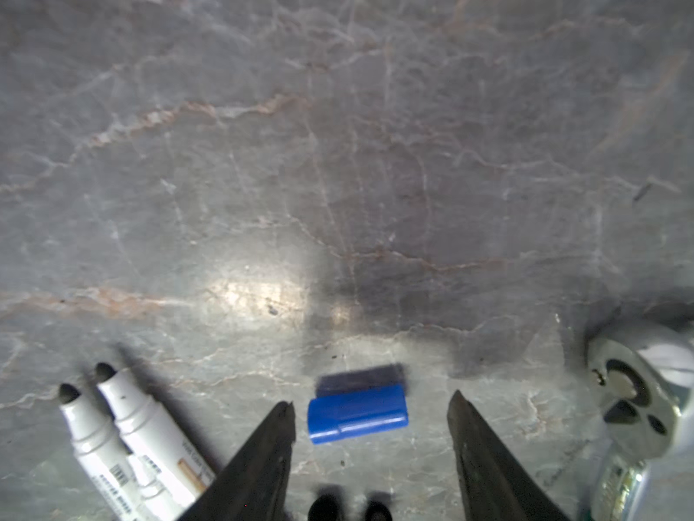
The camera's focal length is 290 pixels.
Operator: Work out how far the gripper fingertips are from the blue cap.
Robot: 0.7 cm
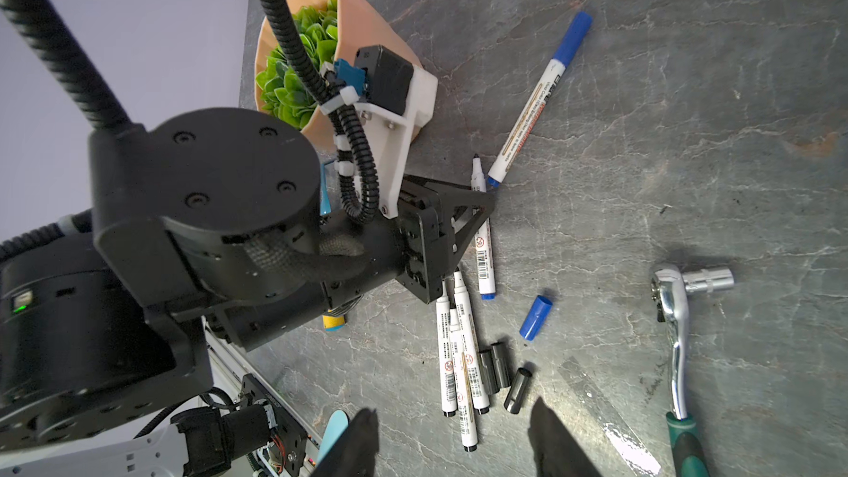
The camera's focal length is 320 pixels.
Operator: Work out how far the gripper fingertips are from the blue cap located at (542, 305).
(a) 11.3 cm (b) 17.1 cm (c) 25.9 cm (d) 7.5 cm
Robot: (b) 17.1 cm
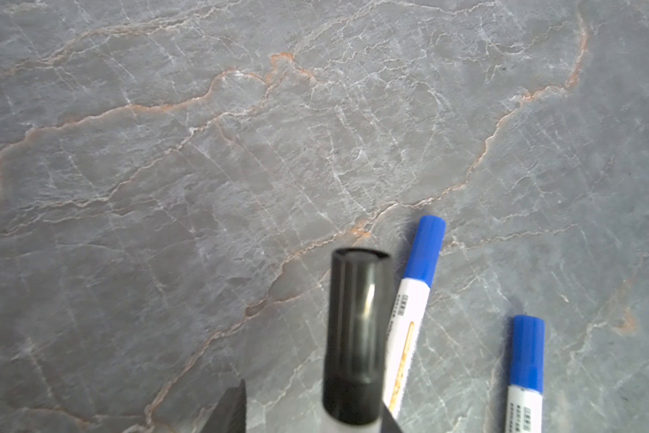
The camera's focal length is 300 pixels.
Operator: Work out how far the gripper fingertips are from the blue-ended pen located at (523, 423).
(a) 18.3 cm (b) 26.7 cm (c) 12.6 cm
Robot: (c) 12.6 cm
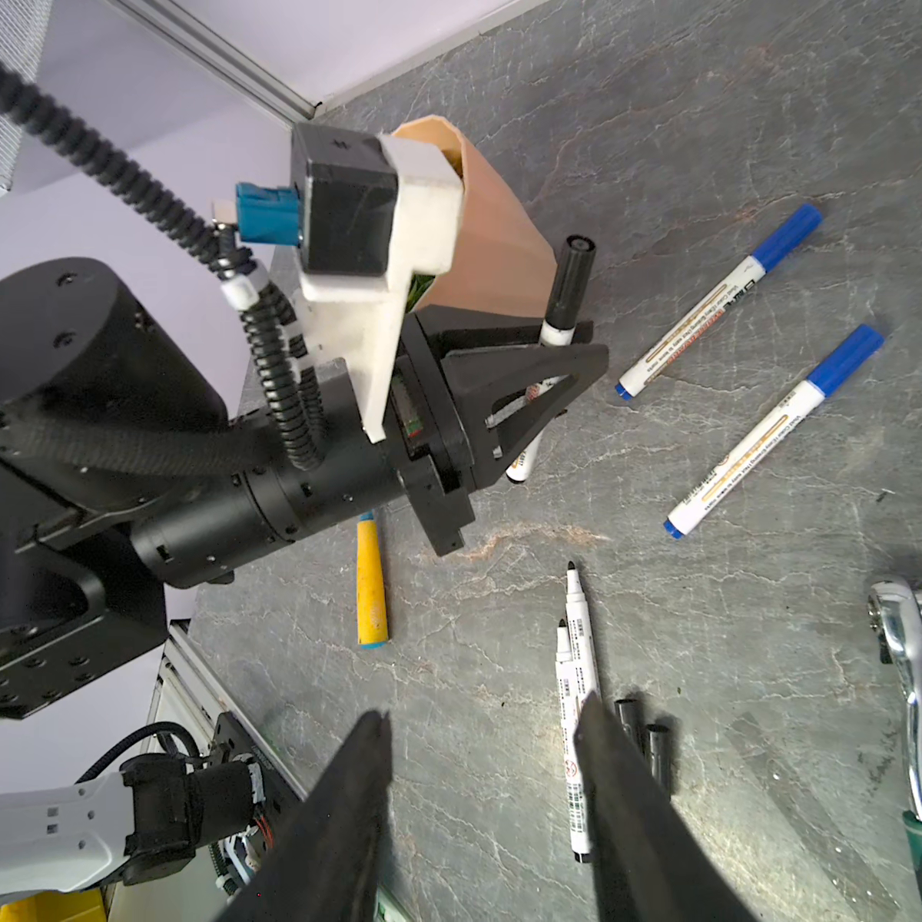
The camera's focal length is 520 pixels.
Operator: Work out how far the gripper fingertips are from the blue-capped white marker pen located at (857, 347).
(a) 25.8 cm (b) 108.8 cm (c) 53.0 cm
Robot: (a) 25.8 cm
